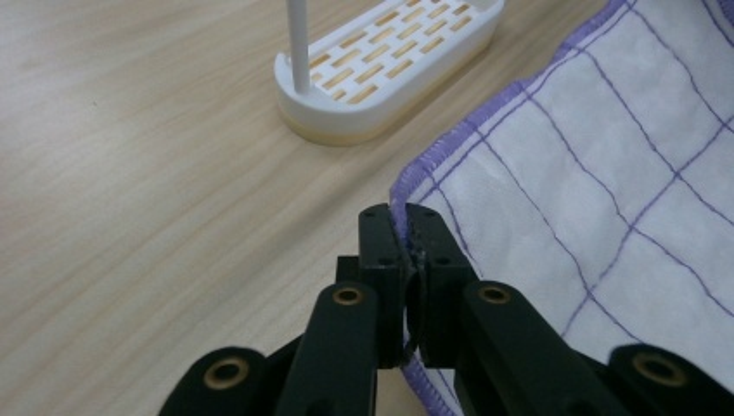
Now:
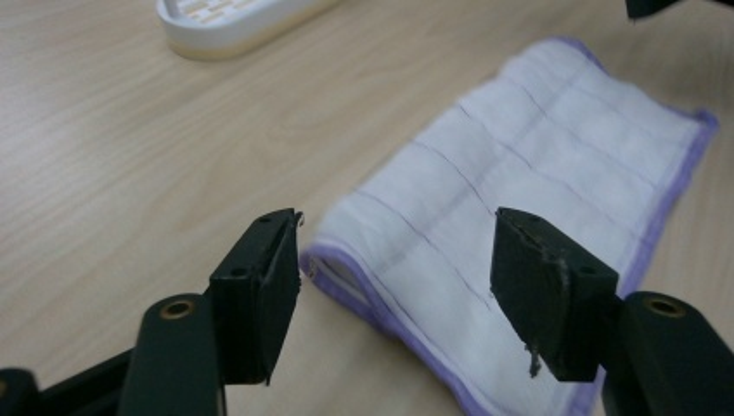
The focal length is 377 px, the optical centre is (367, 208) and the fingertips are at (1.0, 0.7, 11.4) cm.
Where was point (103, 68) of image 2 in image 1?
[203, 157]
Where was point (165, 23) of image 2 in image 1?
[288, 99]
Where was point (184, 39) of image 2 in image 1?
[314, 121]
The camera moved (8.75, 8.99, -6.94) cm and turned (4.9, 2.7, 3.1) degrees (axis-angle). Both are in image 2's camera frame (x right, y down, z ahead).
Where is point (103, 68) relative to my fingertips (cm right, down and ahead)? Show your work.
Match in image 1: (203, 157)
Lens distortion: small
Corrected for the turn = (203, 157) rotated by (-4.9, -2.7, -3.1) degrees = (181, 198)
Parallax in y = 198 - 68 = 130 px
Pixels from centre = 198 - 208 = -10 px
Depth = (focal length × move down - pixels from centre × move ahead) / parallax = (377 × 8.99 - (-10) × (-6.94)) / 130 = (3389.23 - 69.4) / 130 = 3319.83 / 130 = 25.5 cm
Right of the camera ≈ -18.1 cm
Down from the camera ≈ -9.6 cm
Offset = (right, down, depth) - fingertips = (-18.1, -9.6, 25.5) - (1.0, 0.7, 11.4) = (-19.1, -10.3, 14.1) cm
Is that point where the fingertips would close? no
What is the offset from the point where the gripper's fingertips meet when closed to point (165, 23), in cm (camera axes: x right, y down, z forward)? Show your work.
Match in image 1: (288, 99)
Lens distortion: small
Corrected for the turn = (288, 99) rotated by (-4.9, -2.7, -3.1) degrees = (266, 137)
Parallax in y = 137 - 23 = 114 px
Pixels from centre = 137 - 208 = -71 px
Depth = (focal length × move down - pixels from centre × move ahead) / parallax = (377 × 8.99 - (-71) × (-6.94)) / 114 = (3389.23 - 492.74) / 114 = 2896.49 / 114 = 25.4 cm
Right of the camera ≈ -13.7 cm
Down from the camera ≈ -12.6 cm
Offset = (right, down, depth) - fingertips = (-13.7, -12.6, 25.4) - (1.0, 0.7, 11.4) = (-14.7, -13.3, 14.0) cm
Is that point where the fingertips would close? no
